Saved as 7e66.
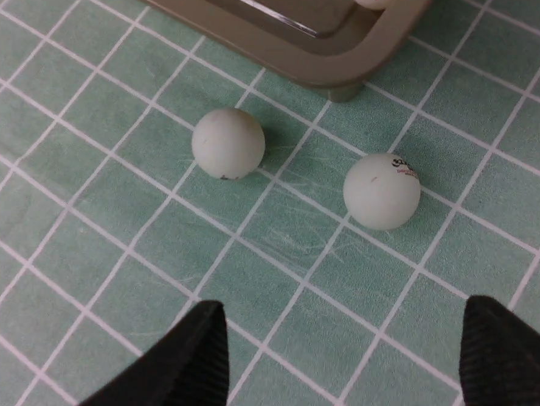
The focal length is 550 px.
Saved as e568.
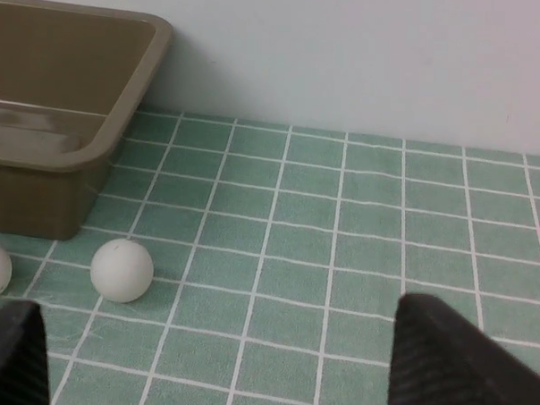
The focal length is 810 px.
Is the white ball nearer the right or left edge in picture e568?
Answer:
left
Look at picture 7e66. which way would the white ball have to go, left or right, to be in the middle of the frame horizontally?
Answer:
left
